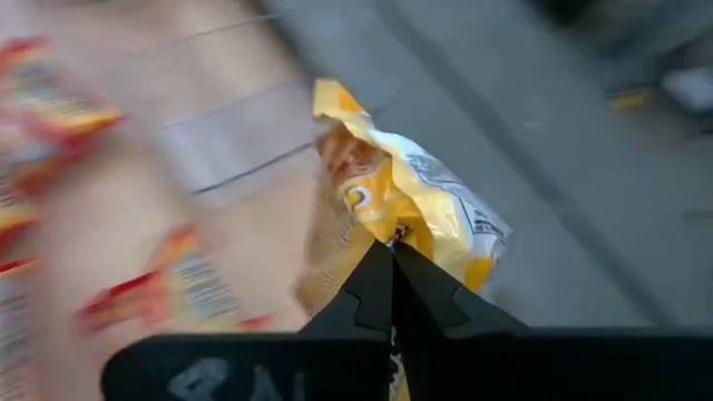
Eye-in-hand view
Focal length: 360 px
Quick check: how far is the surface at <642, 238> from the surface at <677, 75>? Tell me briefly.

The Euclidean distance from the surface at <642, 238> to the surface at <677, 75> measures 1.25 m.

Would you say the surface at <642, 238> is behind the surface at <45, 238>, depth-wise, from the camera's view?

yes

If you stretched a string from the surface at <96, 344> straight to the surface at <154, 113>, how long would it be? Tell me briefly.

Straight-line distance, the surface at <96, 344> to the surface at <154, 113>: 0.25 m.

How far is the surface at <685, 41> from the surface at <635, 257>? Tell me briefly.

distance from the surface at <685, 41> to the surface at <635, 257> is roughly 1.57 m

Say the depth of the surface at <96, 344>. Tell me briefly.

From where the picture was taken, the surface at <96, 344> is about 0.30 m away.

